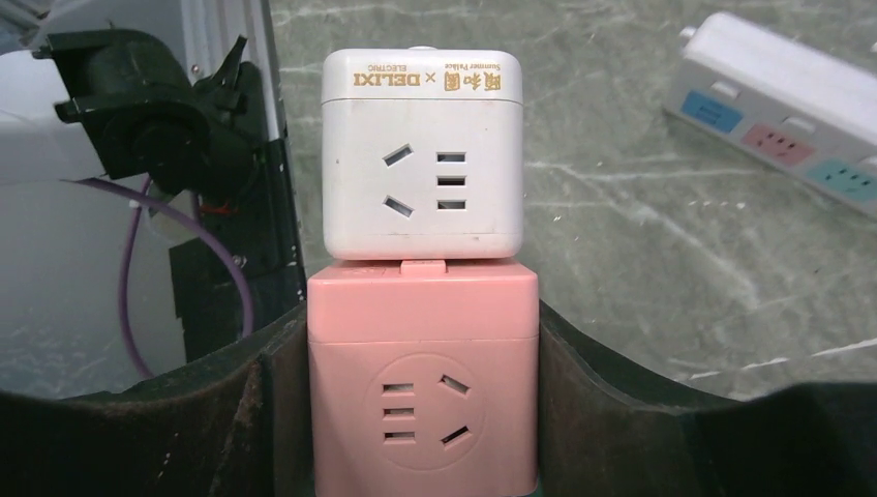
For an arm entering from the right edge of the camera's view, which of the power strip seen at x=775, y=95 or the white cube adapter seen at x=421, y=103 is first in line? the power strip
In a camera frame with z pointing forward, is the z-offset from the power strip to the white cube adapter positive or negative? negative
Sweeping across the image from its right edge, which of the power strip or the white cube adapter would the gripper draw level with first? the power strip
